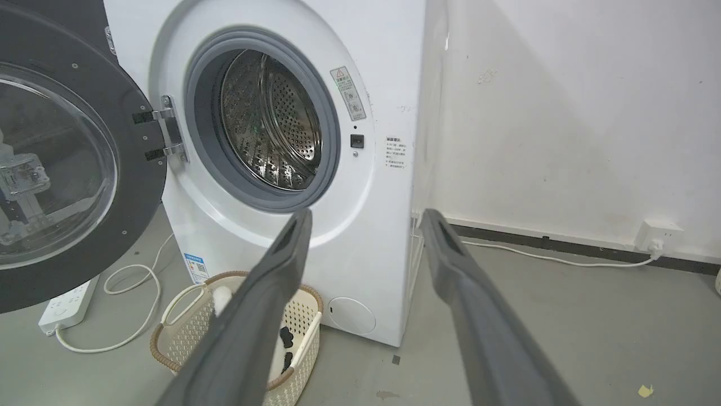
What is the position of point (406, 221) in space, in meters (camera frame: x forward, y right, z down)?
(0.458, 0.078, 0.035)

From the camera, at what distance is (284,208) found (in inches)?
22.23

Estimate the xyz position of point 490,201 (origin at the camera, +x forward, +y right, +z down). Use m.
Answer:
(0.937, 0.447, 0.006)

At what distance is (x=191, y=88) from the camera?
520 mm

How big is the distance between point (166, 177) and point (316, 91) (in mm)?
443

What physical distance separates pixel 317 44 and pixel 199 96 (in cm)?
28.4

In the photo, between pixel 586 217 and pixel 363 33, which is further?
pixel 586 217

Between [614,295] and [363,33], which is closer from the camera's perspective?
[363,33]

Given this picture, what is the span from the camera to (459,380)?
0.55 m

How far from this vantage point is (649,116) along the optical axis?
0.69m

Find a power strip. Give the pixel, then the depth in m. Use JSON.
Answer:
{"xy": [68, 305], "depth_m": 0.723}

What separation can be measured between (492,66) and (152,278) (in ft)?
3.93

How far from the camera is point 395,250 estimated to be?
49.0cm

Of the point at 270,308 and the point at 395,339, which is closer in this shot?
the point at 270,308

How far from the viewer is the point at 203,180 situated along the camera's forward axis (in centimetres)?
61.2

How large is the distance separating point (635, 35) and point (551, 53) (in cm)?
18.4

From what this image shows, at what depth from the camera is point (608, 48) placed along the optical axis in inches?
26.13

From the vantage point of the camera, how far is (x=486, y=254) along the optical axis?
3.059ft
